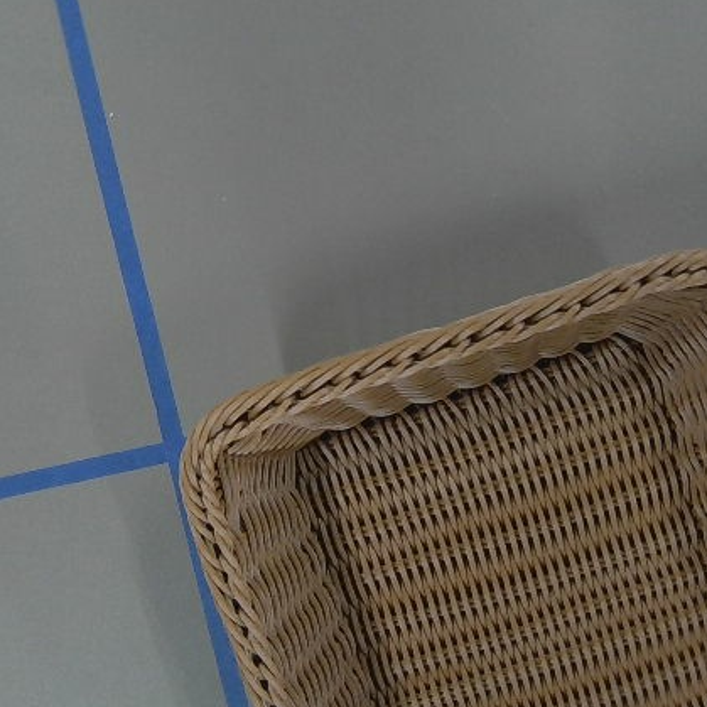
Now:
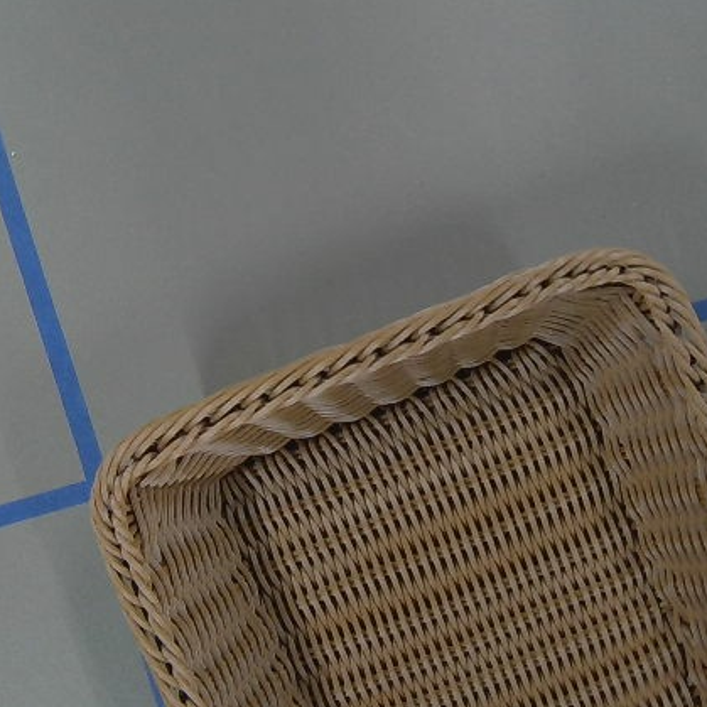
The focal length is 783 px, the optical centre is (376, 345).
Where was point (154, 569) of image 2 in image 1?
[235, 534]
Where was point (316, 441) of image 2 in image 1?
[392, 420]
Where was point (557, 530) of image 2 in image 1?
[624, 524]
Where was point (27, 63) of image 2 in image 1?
[131, 25]
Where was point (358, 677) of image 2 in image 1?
[417, 653]
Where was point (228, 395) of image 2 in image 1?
[321, 371]
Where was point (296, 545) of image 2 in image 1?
[365, 521]
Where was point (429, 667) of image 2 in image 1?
[487, 648]
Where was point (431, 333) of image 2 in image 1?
[525, 322]
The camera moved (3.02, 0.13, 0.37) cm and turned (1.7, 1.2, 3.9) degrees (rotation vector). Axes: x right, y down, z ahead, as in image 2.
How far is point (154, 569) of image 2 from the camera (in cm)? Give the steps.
In image 1: (235, 534)
Lens distortion: small
Corrected for the turn = (235, 534) rotated by (-1.7, -1.2, -3.9) degrees = (231, 569)
Parallax in x = 231 − 154 = 77 px
Pixels from centre = 231 − 376 = -145 px
Depth = (focal length × move right − pixels from centre × move ahead) ÷ parallax = (783 × 3.02 − (-145) × 0.37) ÷ 77 = (2364.66 − (-53.65)) ÷ 77 = 2418.31 ÷ 77 = 31.4 cm
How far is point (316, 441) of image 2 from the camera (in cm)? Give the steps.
In image 1: (392, 420)
Lens distortion: small
Corrected for the turn = (392, 420) rotated by (-1.7, -1.2, -3.9) degrees = (382, 443)
Parallax in x = 382 − 316 = 66 px
Pixels from centre = 382 − 376 = 6 px
Depth = (focal length × move right − pixels from centre × move ahead) ÷ parallax = (783 × 3.02 − 6 × 0.37) ÷ 66 = (2364.66 − 2.22) ÷ 66 = 2362.44 ÷ 66 = 35.8 cm
